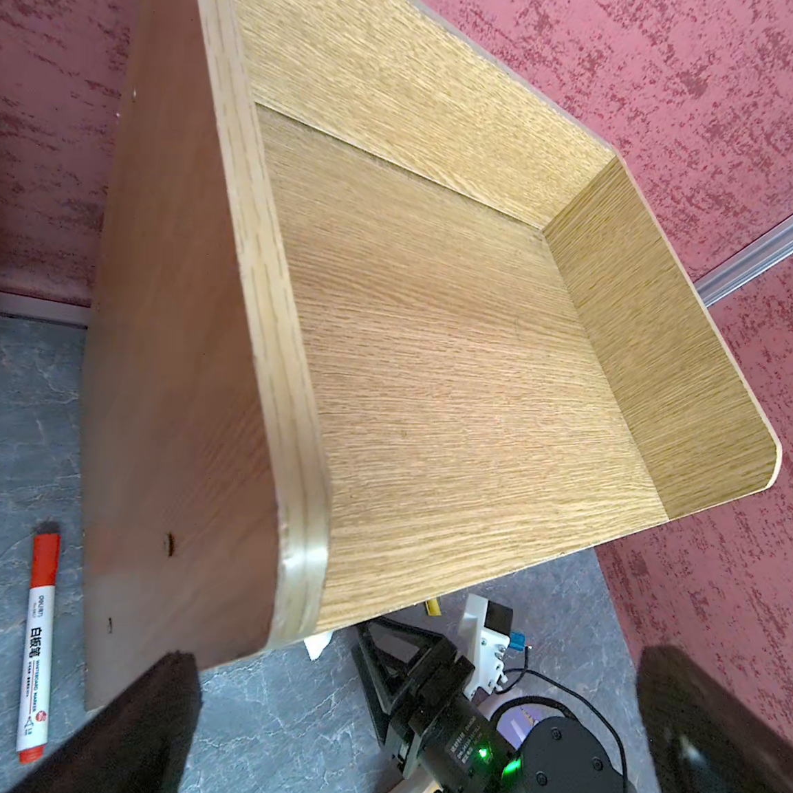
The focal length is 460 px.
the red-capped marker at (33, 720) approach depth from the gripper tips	13.2 cm
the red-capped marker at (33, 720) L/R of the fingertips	left
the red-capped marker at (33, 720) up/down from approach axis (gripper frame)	23.6 cm down
